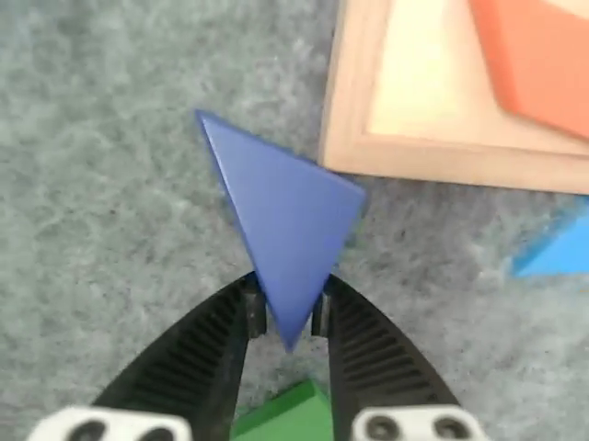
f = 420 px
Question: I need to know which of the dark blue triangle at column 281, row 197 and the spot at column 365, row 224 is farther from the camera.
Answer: The spot at column 365, row 224 is the more distant one.

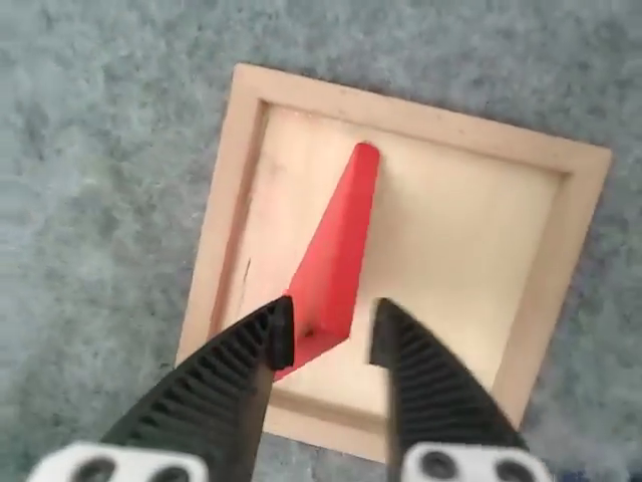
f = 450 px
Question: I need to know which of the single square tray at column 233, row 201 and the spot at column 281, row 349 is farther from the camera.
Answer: The single square tray at column 233, row 201 is the more distant one.

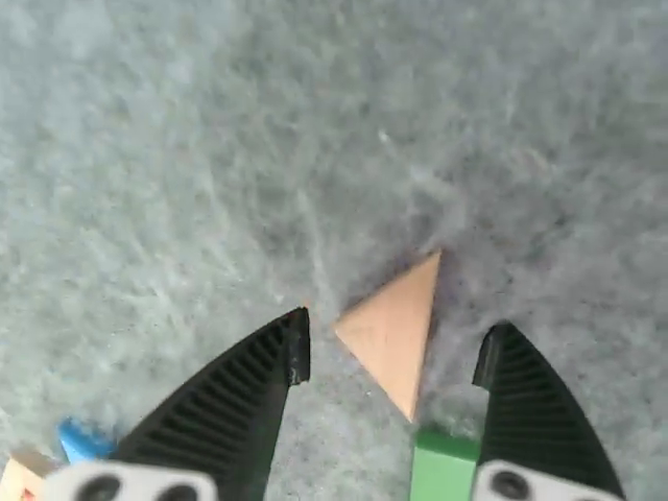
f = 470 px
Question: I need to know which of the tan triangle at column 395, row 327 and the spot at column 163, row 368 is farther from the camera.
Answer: The spot at column 163, row 368 is the more distant one.

